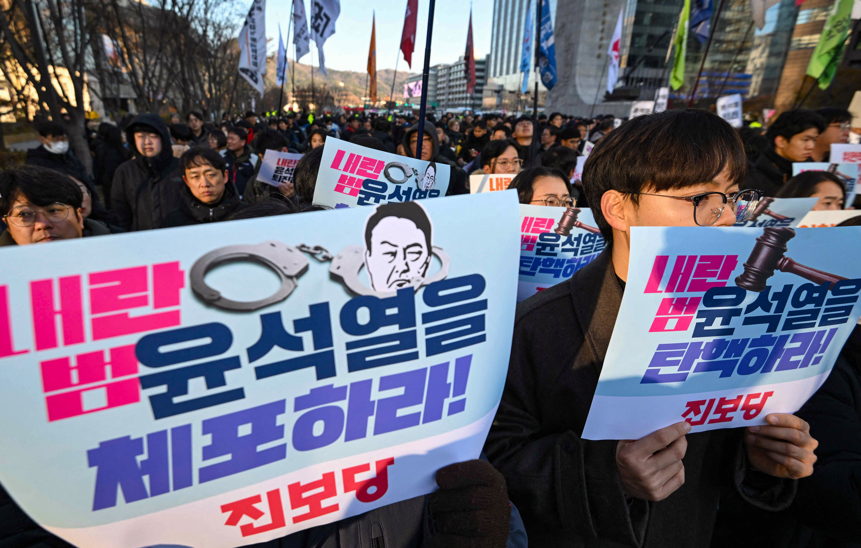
measured depth of the round eyeglasses located at (718, 203): 60.2cm
depth of the point at (741, 388): 57.5cm
the round eyeglasses located at (718, 203) to the point at (741, 388) straight line: 20.8cm
spatial distance the point at (304, 456) to the point at (465, 220): 25.7cm
depth reading for the point at (465, 220): 47.7cm
